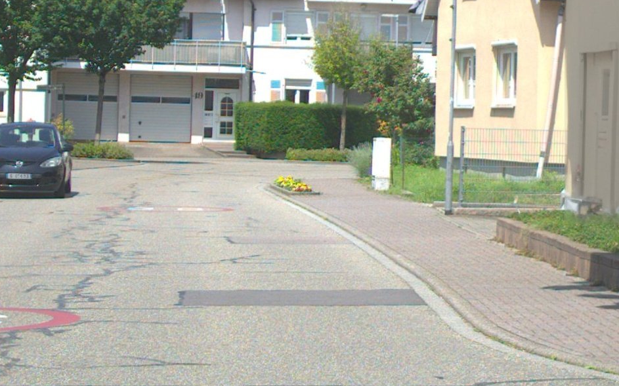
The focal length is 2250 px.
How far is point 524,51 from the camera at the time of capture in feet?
170

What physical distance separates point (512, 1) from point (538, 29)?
7.80 ft

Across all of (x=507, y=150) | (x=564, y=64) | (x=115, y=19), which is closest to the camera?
(x=564, y=64)

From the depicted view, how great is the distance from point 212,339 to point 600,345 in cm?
273

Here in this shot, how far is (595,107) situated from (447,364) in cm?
3503

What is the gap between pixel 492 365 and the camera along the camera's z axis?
563 inches

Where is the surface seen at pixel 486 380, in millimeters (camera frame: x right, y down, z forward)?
(1062, 1122, 13552)

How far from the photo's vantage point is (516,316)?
17518 mm

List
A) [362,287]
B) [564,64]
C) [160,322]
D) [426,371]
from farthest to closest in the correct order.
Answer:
[564,64] > [362,287] > [160,322] > [426,371]

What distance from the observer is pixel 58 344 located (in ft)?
51.1

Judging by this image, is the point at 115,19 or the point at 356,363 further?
the point at 115,19

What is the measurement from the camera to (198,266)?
23652mm

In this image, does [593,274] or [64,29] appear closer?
[593,274]

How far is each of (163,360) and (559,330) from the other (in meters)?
3.42

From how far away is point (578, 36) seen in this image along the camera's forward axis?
159 ft

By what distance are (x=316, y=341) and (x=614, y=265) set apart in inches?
211

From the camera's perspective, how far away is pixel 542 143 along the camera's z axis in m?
49.7

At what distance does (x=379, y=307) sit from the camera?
1853cm

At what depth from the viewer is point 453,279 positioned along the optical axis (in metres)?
21.4

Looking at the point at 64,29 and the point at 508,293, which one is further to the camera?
the point at 64,29

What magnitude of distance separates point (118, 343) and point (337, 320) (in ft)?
8.16

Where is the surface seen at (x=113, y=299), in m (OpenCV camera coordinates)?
(-1.67, 0.90, 19.09)

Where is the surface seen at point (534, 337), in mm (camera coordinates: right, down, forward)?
(1584, 1013, 15852)
